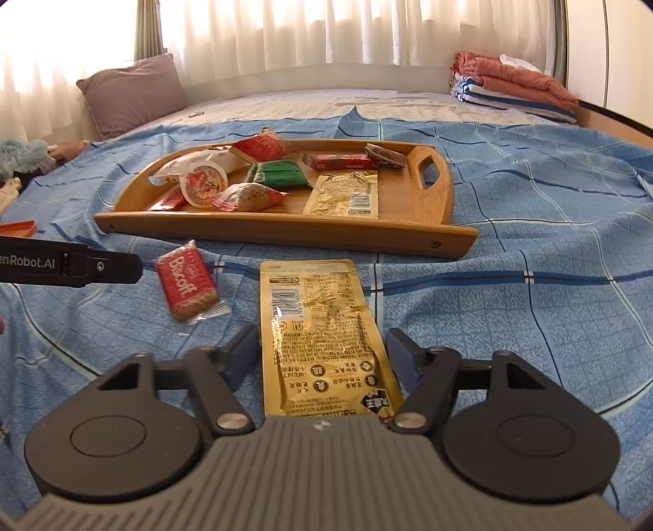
### What's the as-the-crow-flies distance from the spot at pixel (548, 215) to the spot at pixel (506, 181), in m? No need to be exact. Number only.
0.07

### Say how much deeper the spot at pixel (218, 35) sits than the spot at pixel (177, 347). (Unit: m) No need to be exact. Number only.
1.13

### If I'm looking through this camera, how far away is the spot at pixel (548, 215), in m? No need to be exact. Number only.
0.26

### Say the depth of the spot at pixel (438, 394). (Unit: m) No need to be exact. Number only.
0.07

### What is the distance between the camera and the spot at pixel (506, 181), in m? No need to be exact. Number only.
0.31

### How far apart are the spot at pixel (131, 341) and the spot at pixel (218, 35) in real space, point to point, in m? No need to be exact. Number only.
1.80

